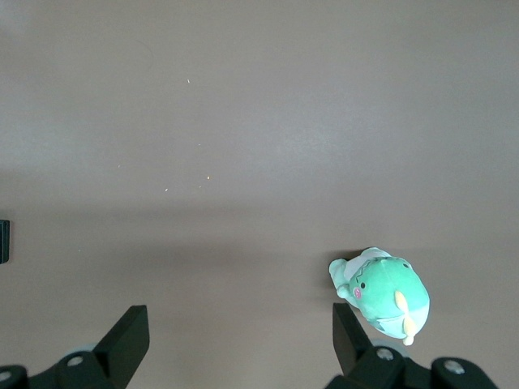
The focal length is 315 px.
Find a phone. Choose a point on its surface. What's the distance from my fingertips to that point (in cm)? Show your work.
Where the fingertips would meet: at (241, 310), depth ≈ 16.4 cm
Phone: at (4, 240), depth ≈ 58.5 cm
Ahead = object depth − fingertip depth = 58.5 − 16.4 = 42.1 cm
Right of the fingertips ≈ -47.3 cm
Down from the fingertips ≈ 2.4 cm
Straight-line distance = √(ahead² + right² + down²) = √(42.1² + (-47.3)² + 2.4²) = 63.4 cm
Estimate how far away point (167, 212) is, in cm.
59.1
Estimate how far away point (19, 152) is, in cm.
58.1
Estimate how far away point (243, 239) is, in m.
0.595
